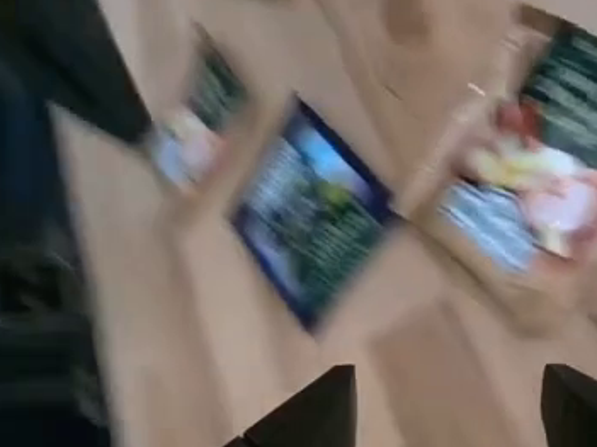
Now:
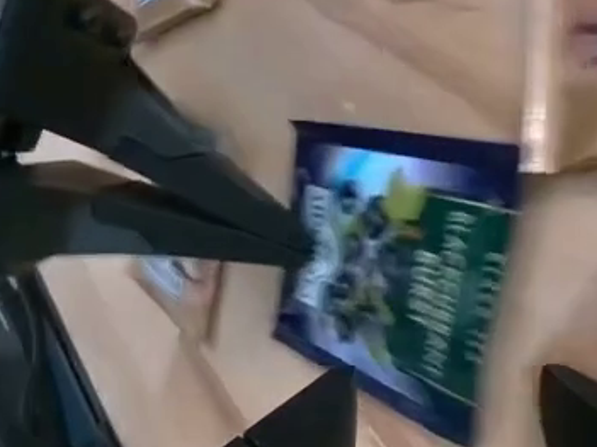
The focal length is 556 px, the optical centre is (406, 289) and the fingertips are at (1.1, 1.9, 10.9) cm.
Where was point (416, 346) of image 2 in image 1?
[307, 271]
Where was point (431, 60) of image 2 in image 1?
[382, 123]
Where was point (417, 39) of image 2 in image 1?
[381, 107]
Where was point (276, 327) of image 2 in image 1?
[231, 213]
